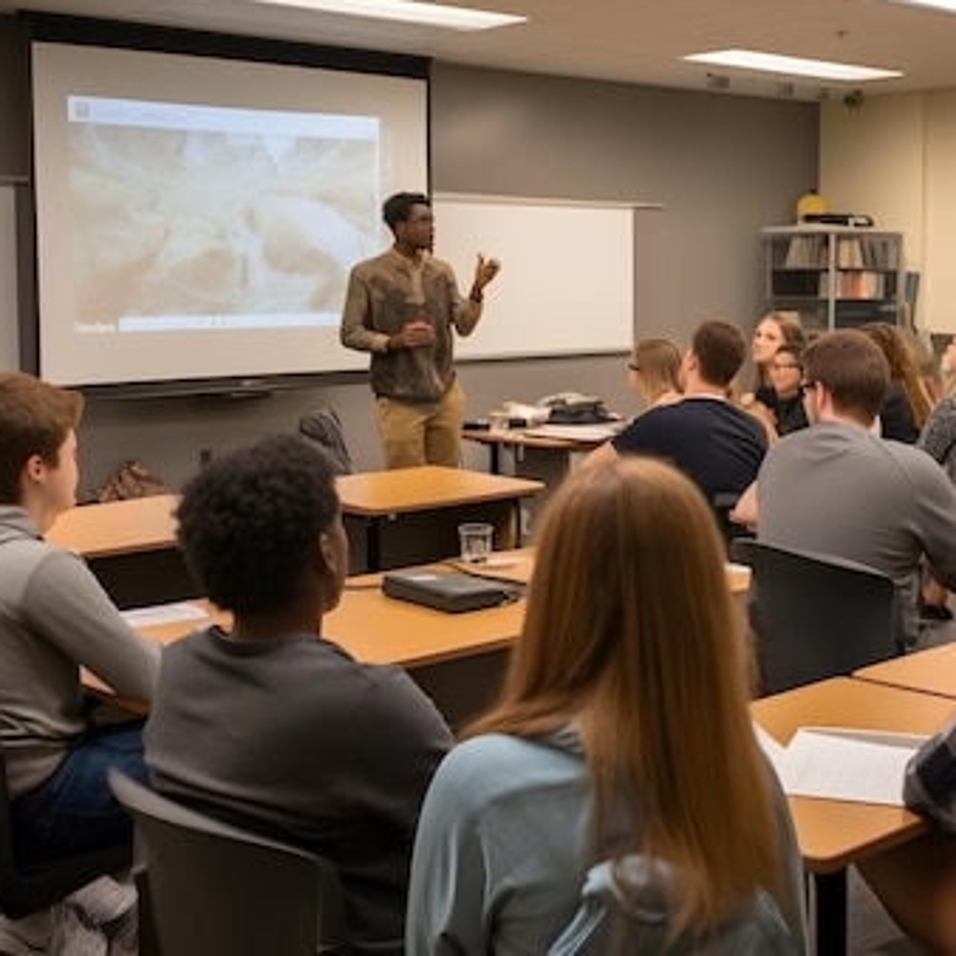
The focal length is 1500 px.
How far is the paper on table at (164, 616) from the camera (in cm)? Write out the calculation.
Edge pixels: (124, 620), (205, 609)
Real size ≈ 18.8 cm
Size in the image = √((205 - 124)² + (620 - 609)²) = 82 px
Distance = focal length · real size / size in the image = 1500 · 18.8 / 82 = 343.9 cm
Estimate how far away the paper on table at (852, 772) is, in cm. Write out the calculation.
Edge pixels: (757, 729), (923, 743)
Real size ≈ 25.4 cm
Size in the image = √((923 - 757)² + (743 - 729)²) = 167 px
Distance = focal length · real size / size in the image = 1500 · 25.4 / 167 = 228.1 cm
